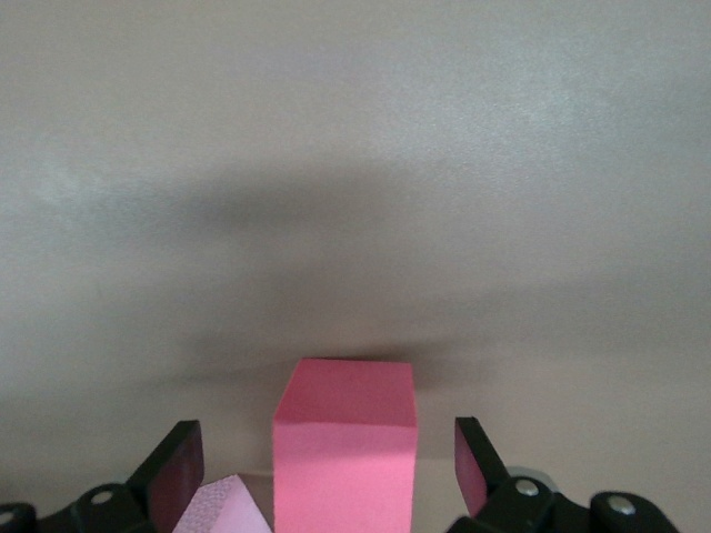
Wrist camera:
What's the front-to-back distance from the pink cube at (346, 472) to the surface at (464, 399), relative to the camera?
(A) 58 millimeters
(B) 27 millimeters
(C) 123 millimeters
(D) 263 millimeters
(A)
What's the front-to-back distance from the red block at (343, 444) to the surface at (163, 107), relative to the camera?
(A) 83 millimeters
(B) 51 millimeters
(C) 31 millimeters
(C)
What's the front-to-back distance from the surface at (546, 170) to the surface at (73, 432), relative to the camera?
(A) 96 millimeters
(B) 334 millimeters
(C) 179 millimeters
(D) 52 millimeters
(D)
